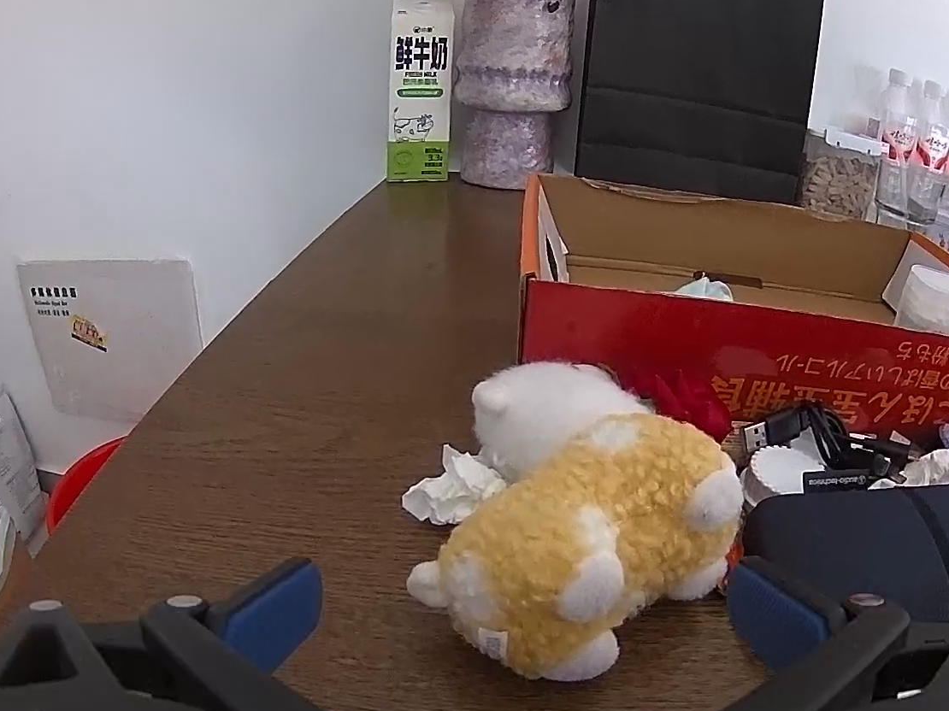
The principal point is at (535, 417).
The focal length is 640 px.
What would the coordinates of the plush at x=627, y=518 be in the camera's reference frame (x right, y down, z forward), in centimeters?
(2.9, 3.2, 18.0)
